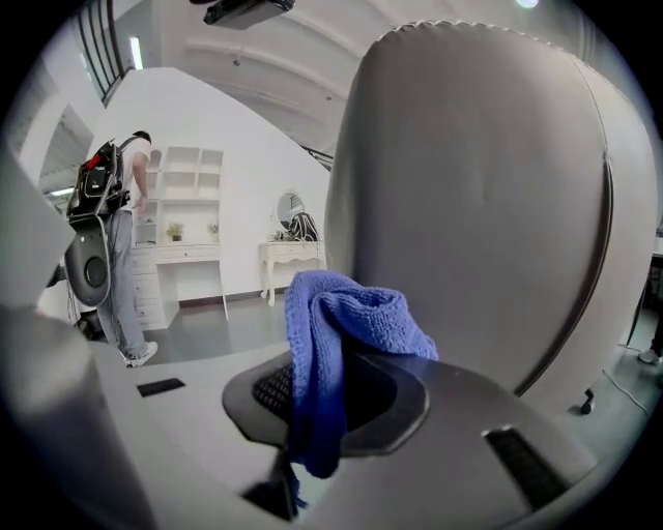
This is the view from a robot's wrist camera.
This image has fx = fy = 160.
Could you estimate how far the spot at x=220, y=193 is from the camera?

156.9 cm

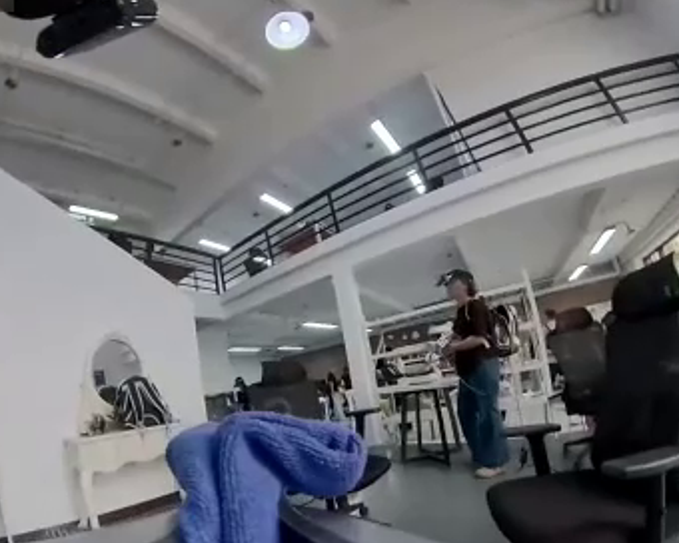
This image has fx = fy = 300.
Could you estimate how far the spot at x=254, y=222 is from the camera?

821.4 cm

